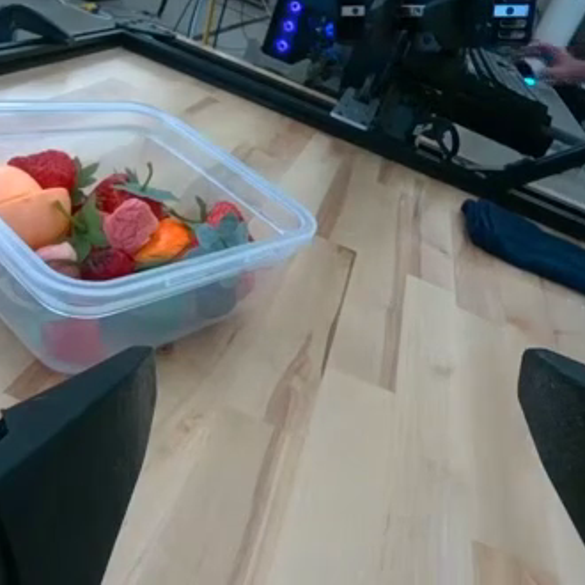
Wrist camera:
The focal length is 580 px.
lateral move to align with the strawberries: left: 0.11 m
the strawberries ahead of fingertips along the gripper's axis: 0.19 m
